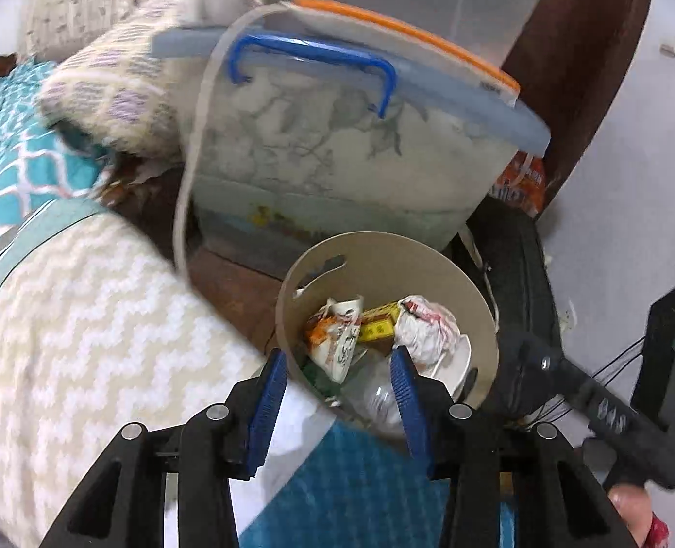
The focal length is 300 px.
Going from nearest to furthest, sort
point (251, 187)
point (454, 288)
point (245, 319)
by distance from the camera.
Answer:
point (454, 288), point (251, 187), point (245, 319)

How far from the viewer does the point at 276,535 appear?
12.2cm

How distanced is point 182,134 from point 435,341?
410 mm

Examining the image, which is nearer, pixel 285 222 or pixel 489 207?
pixel 285 222

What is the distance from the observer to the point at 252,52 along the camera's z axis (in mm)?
203

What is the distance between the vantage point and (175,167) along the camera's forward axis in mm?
422

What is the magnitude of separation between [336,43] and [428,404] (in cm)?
25.5

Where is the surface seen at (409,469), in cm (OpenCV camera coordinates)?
(4.7, 12.7, 16.0)

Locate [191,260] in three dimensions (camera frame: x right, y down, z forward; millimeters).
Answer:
(-277, -27, 517)

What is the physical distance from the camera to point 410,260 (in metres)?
0.336

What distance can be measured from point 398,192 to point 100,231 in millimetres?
333

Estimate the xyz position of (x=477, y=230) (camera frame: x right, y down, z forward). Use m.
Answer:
(0.367, -0.116, 0.718)

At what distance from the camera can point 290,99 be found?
0.263 metres

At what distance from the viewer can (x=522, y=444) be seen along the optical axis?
0.061m

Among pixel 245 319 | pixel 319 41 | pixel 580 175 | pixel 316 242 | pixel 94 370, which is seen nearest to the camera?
pixel 94 370

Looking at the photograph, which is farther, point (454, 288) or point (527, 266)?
point (527, 266)

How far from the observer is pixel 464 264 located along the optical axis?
0.646 m

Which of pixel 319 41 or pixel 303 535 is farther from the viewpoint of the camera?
pixel 319 41

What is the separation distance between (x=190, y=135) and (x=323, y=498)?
0.420m

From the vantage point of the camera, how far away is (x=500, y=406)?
497mm

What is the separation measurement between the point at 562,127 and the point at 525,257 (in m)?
0.617

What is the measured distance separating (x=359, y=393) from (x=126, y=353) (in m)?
0.189

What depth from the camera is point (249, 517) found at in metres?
0.127
